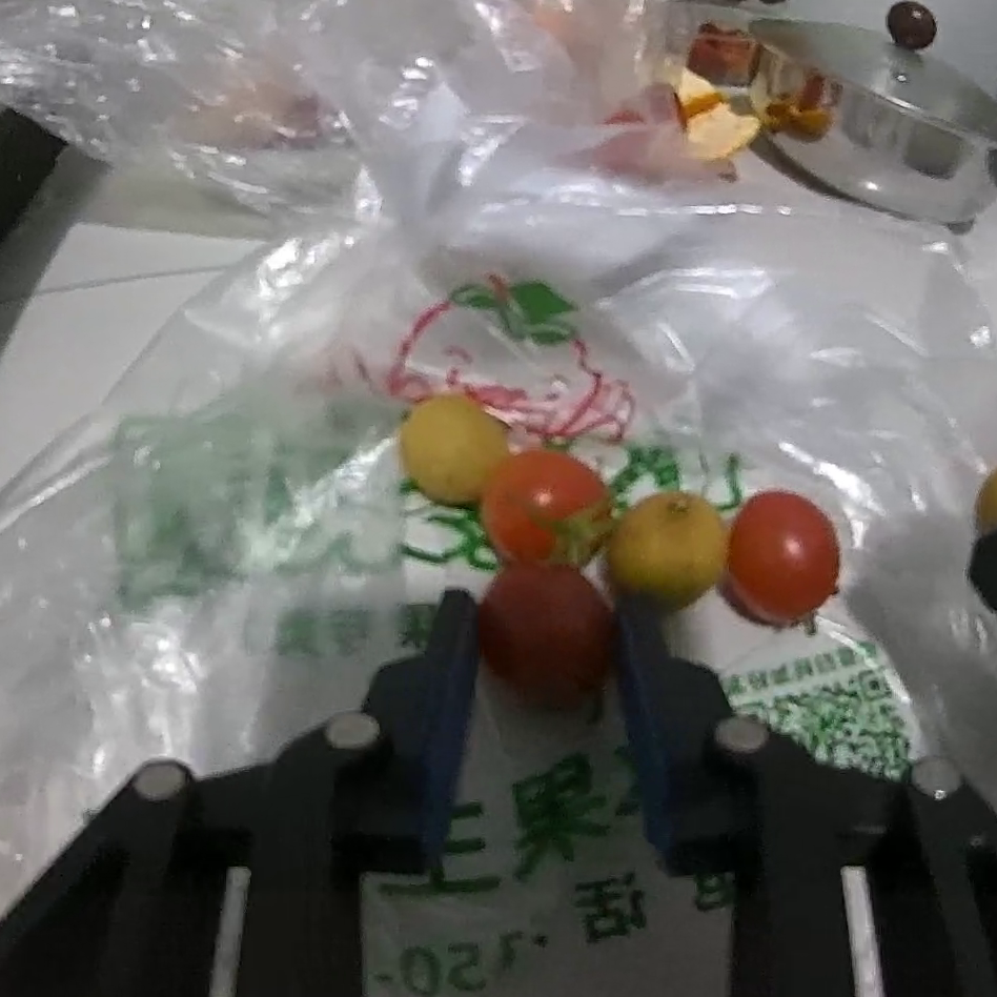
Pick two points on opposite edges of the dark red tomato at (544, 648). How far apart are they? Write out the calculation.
Actual span ~ 2.7 cm
Endpoints: (542, 707), (549, 564)
Apparent span = sqrt((549 - 542)**2 + (707 - 564)**2) = 143 px
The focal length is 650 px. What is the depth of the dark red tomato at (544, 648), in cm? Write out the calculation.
Depth = focal length * actual span / apparent span = 650 * 2.7 / 143 = 12.3 cm
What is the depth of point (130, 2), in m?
0.16
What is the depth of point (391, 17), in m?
0.16
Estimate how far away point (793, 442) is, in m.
0.16
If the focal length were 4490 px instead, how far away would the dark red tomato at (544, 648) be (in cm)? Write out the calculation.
Depth = focal length * actual span / apparent span = 4490 * 2.7 / 143 = 84.8 cm
